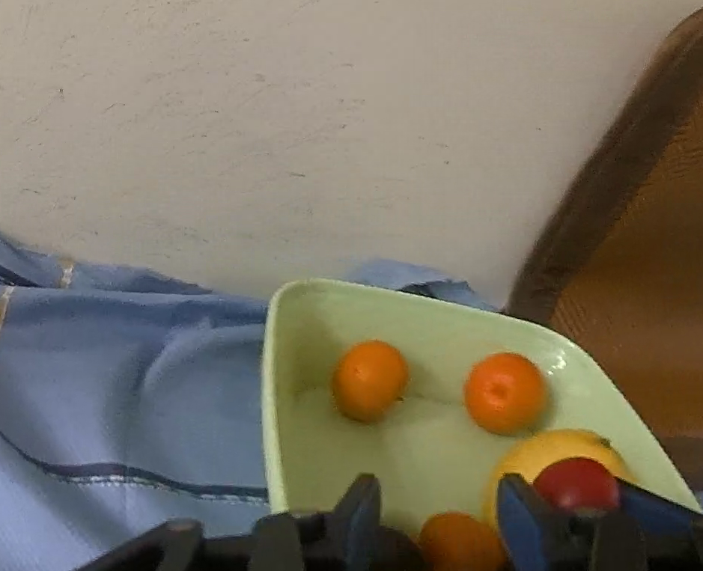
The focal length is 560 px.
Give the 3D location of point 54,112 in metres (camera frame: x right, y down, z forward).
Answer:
(-0.140, -0.082, 0.224)

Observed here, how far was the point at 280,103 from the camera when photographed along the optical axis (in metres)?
0.251

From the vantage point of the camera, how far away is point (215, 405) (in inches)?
9.31

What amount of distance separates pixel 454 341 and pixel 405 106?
0.121 meters

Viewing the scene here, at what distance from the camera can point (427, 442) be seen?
259 mm

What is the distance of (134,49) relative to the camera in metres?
0.219

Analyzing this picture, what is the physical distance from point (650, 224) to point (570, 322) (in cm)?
8.4

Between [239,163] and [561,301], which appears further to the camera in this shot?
[561,301]

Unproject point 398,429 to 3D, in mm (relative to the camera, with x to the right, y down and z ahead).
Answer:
(22, 69, 260)

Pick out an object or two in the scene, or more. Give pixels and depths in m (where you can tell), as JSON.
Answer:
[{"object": "large yellow fruit", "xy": [534, 454]}, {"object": "dark plum", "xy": [394, 560]}, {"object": "orange", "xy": [462, 551], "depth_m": 0.166}, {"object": "green bowl", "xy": [276, 413], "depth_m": 0.175}, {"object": "blue cloth", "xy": [22, 405], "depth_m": 0.192}]

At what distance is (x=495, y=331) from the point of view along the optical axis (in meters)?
0.281

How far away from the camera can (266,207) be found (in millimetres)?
281

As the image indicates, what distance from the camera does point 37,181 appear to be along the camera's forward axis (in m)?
0.240

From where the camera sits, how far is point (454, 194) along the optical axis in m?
0.299

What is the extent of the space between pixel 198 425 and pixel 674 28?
302 millimetres

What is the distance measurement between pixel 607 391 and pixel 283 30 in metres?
0.231

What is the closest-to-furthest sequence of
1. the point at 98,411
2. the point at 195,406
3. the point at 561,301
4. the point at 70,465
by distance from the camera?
the point at 70,465 → the point at 98,411 → the point at 195,406 → the point at 561,301
